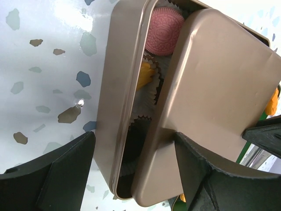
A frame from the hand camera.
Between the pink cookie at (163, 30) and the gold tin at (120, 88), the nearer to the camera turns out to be the gold tin.
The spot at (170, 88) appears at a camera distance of 0.130 m.
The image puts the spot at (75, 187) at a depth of 0.104 m.
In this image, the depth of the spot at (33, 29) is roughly 0.126 m.
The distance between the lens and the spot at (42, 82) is 0.142 m.
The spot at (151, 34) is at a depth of 0.156 m.
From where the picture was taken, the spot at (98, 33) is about 0.151 m away.
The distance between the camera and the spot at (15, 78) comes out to 0.131 m.
